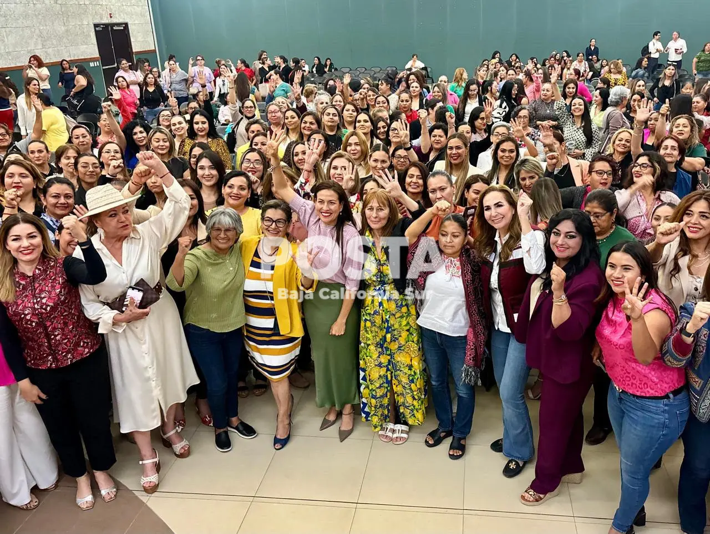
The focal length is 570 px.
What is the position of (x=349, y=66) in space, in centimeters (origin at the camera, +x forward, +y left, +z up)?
(2070, 19, 724)

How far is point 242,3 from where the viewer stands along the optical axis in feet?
66.9

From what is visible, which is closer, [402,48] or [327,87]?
[327,87]

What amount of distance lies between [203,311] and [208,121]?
306cm

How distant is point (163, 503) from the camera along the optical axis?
3.35 metres

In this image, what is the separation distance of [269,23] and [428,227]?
764 inches

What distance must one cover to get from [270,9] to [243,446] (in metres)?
19.6

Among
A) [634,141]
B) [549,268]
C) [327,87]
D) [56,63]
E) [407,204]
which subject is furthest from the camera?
[56,63]

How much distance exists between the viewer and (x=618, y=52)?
19109 mm

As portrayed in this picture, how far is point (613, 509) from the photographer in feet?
10.2

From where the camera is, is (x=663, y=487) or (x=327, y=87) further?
(x=327, y=87)

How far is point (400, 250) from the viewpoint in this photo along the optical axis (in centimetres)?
338

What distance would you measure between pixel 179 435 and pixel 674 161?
13.2ft

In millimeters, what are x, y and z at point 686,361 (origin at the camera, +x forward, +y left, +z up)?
(2488, -1439, -409)

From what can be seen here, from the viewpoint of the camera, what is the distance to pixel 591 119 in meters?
7.21

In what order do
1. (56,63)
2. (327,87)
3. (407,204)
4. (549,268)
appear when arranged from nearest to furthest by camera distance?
1. (549,268)
2. (407,204)
3. (327,87)
4. (56,63)

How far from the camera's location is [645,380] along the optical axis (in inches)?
101

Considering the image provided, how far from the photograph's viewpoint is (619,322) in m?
2.58

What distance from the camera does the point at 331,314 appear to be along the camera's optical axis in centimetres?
356

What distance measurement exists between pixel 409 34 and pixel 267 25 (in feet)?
16.7

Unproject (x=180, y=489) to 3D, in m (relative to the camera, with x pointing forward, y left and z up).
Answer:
(3.45, 1.05, -1.34)

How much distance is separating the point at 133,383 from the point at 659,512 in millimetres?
2977

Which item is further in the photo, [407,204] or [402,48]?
[402,48]
